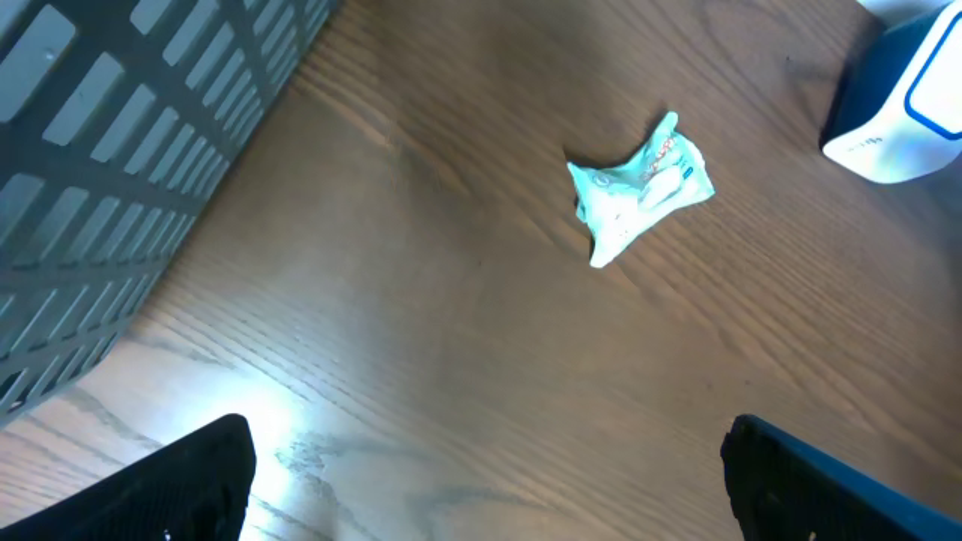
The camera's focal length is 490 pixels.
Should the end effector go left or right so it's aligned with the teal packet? I'm going with right.
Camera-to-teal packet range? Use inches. Looks like 14.2 inches.
